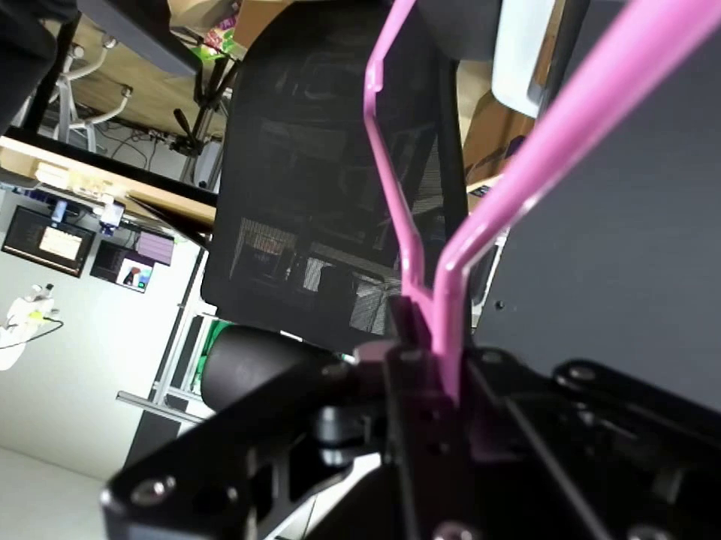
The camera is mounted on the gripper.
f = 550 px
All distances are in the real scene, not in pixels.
d(pixel 105,441, pixel 457,202) - 4.238 metres
camera depth of pixel 536,426 - 0.097 metres
pixel 330,382–pixel 55,386 distance - 4.711 metres
direct distance pixel 536,426–pixel 488,342 - 0.578 metres
depth to pixel 457,202 - 0.662 metres
farther from viewpoint pixel 330,382 vs pixel 105,441 - Pixel 105,441
